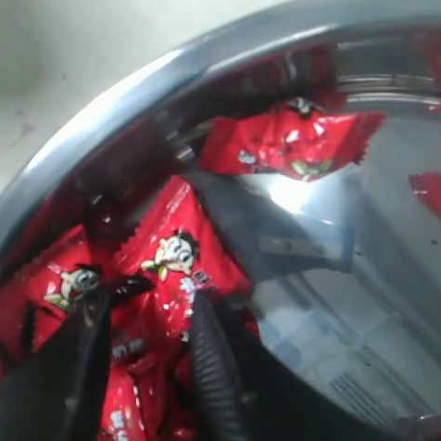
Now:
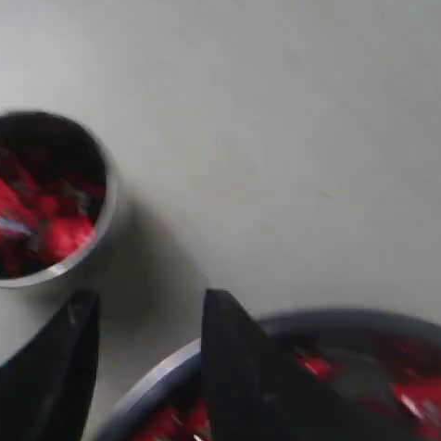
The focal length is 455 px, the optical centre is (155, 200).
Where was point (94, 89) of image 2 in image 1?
out of view
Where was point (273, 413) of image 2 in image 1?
on the gripper
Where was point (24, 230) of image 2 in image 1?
out of view
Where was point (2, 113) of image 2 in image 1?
out of view
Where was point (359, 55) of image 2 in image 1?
out of view
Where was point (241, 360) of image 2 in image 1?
on the gripper
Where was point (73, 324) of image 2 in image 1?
on the gripper
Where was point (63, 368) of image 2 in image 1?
on the gripper
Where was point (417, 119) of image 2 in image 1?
out of view
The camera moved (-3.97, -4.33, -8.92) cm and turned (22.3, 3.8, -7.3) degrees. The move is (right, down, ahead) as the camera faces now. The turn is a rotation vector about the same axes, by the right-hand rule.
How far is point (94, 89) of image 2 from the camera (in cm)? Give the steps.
Same point in image 1: out of view, so can't triangulate
Depth by eye ≈ 24.4 cm
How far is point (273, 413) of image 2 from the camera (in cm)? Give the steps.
Same point in image 1: it moves with the camera, so can't triangulate
Depth by eye ≈ 6.6 cm
